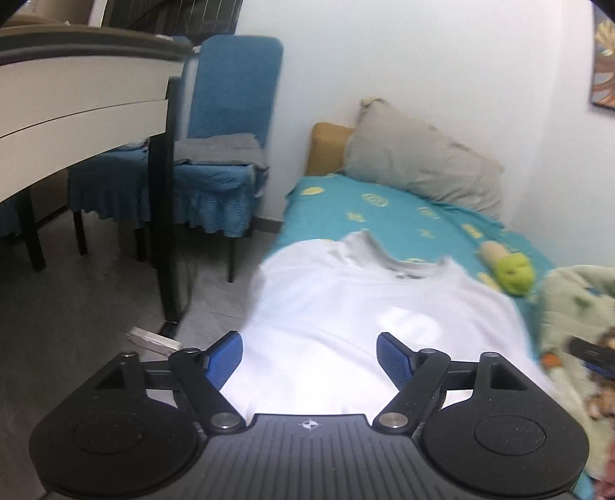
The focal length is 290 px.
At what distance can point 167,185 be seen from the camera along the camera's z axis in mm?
582

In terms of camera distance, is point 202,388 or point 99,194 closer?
point 202,388

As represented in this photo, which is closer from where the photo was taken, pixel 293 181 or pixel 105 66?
pixel 105 66

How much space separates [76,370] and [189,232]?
792 mm

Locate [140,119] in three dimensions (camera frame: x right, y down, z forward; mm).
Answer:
(-309, -272, 404)

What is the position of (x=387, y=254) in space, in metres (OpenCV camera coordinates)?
(0.141, -0.026, 0.512)

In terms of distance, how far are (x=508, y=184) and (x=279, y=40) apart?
1261mm

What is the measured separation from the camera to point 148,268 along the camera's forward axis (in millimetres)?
978

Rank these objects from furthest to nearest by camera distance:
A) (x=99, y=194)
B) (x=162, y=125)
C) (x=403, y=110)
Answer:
1. (x=403, y=110)
2. (x=99, y=194)
3. (x=162, y=125)

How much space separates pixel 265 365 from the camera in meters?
0.30

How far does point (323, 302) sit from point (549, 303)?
0.45 m

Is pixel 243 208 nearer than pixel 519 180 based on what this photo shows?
Yes

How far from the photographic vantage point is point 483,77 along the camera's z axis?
35.19 inches

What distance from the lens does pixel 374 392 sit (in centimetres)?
26.9

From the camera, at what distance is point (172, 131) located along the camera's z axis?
523mm

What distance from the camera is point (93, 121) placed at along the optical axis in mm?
287

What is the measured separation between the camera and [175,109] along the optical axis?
499 mm

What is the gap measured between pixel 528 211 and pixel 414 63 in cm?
89.5

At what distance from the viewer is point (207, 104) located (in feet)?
3.29

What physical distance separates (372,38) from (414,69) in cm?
22.0

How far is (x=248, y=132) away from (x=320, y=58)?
43.8 centimetres

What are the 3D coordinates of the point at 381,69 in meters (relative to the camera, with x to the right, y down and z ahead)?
(0.293, -0.822, 0.948)

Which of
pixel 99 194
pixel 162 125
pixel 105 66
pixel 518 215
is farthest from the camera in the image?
pixel 518 215
